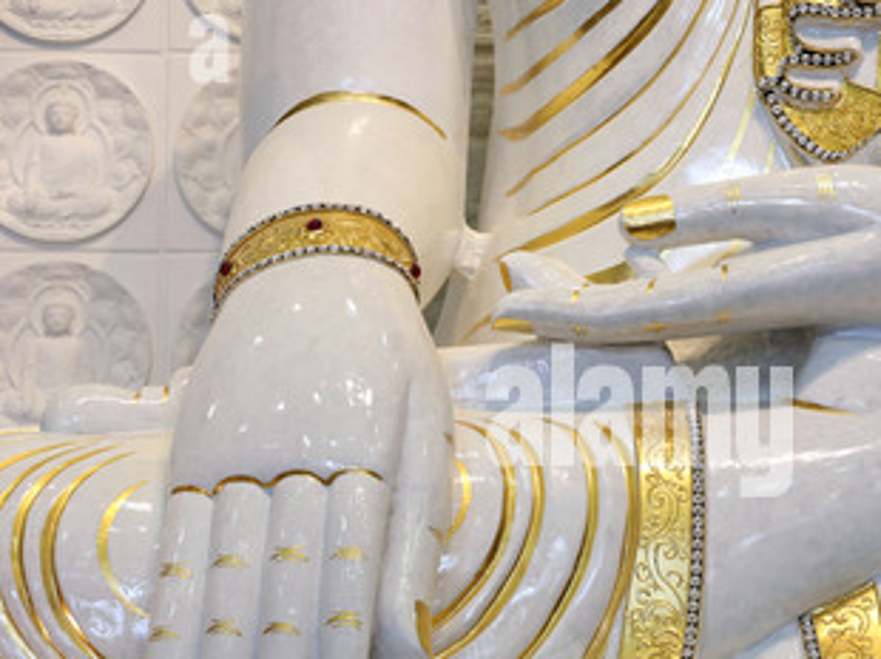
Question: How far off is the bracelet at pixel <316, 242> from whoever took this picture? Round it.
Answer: about 460 cm

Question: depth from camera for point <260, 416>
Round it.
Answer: about 432 cm

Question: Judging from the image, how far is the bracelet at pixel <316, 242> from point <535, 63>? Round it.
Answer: about 98 cm

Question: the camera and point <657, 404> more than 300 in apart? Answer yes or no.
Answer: no

